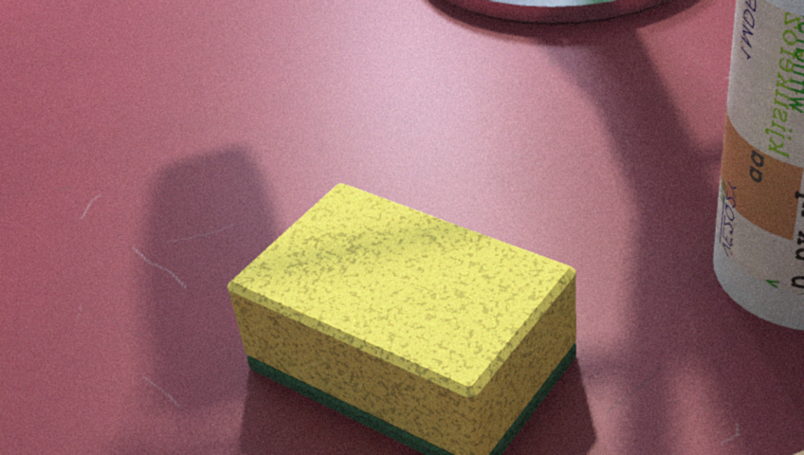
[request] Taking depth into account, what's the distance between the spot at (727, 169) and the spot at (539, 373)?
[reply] Around 8.5 centimetres.
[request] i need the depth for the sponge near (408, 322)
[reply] Around 32.9 centimetres.
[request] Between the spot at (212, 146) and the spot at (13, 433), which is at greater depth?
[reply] The spot at (212, 146).
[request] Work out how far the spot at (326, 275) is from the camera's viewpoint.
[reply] Around 34.8 centimetres.
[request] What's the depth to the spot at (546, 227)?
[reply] Around 41.2 centimetres.
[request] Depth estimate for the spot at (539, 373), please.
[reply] Around 34.0 centimetres.
